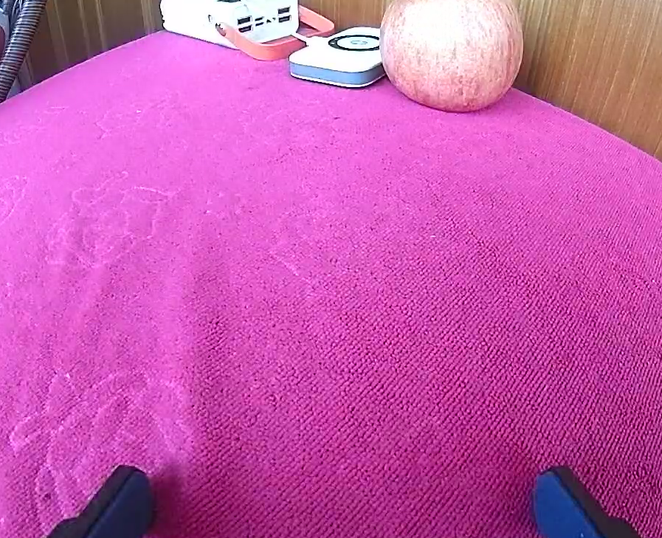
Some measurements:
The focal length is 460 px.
Question: How far back from the lens is the surface at column 225, row 283 in centimetres? Tell me briefly.
Answer: That's 15.6 centimeters.

Question: How far back from the lens is the surface at column 384, row 88 in centimetres? Tell me briefly.
Answer: That's 26.9 centimeters.

Question: How far back from the lens is the surface at column 430, row 509 in centimetres? Tell me briefly.
Answer: That's 10.1 centimeters.

